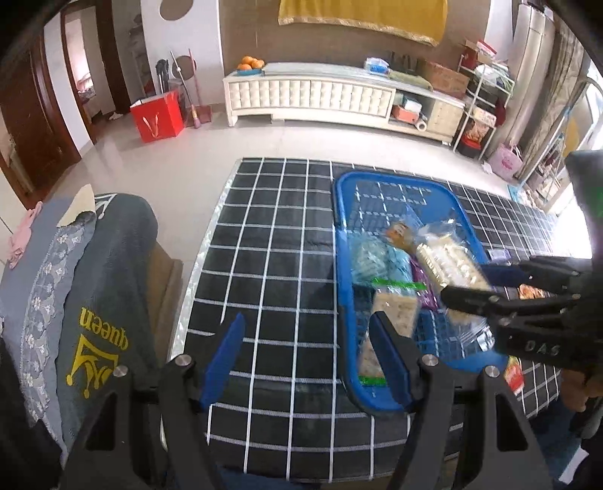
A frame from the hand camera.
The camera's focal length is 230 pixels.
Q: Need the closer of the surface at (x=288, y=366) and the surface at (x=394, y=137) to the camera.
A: the surface at (x=288, y=366)
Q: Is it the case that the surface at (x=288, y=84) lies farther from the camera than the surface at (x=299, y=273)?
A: yes
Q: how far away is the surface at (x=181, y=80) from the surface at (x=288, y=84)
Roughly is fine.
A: 91 centimetres
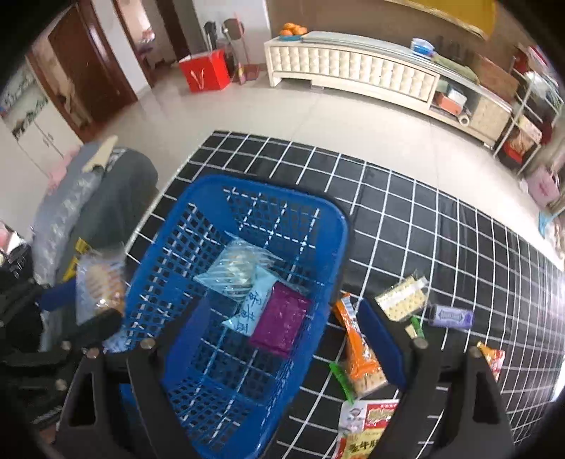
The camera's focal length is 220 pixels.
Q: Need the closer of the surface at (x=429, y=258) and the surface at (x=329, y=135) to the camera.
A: the surface at (x=429, y=258)
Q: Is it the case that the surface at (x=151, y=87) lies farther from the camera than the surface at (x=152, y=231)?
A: yes
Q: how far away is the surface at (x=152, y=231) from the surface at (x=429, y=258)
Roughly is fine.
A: 48 centimetres
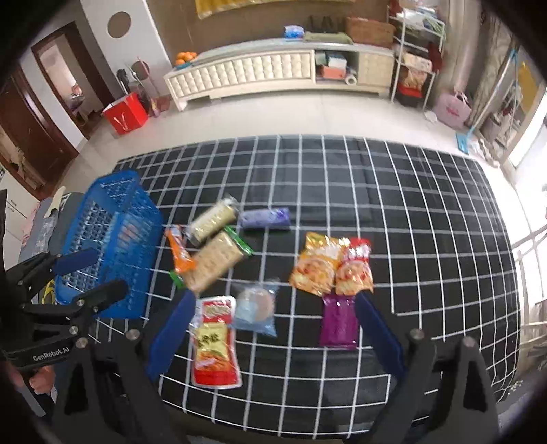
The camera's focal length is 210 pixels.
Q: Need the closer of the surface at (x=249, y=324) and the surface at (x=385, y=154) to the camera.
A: the surface at (x=249, y=324)
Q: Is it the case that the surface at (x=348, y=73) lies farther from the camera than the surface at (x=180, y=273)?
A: yes
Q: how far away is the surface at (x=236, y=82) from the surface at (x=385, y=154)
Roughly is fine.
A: 138 centimetres
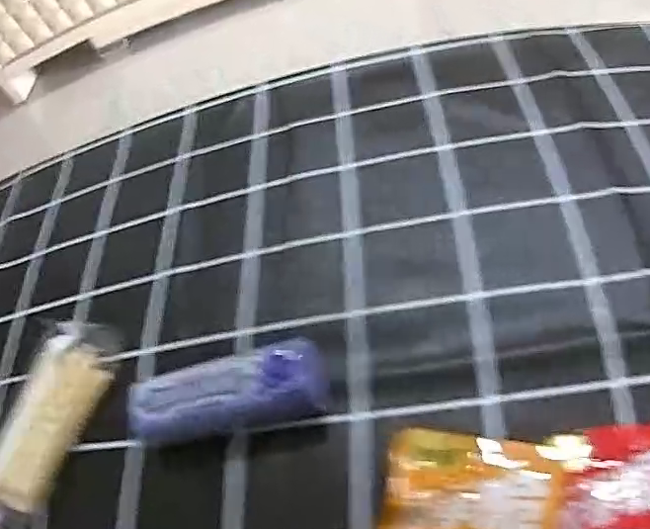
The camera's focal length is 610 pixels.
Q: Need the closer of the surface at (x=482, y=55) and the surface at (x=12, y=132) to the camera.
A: the surface at (x=482, y=55)
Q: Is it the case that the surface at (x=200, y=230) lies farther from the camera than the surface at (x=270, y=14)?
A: no
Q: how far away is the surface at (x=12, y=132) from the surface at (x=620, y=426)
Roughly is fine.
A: 170 centimetres
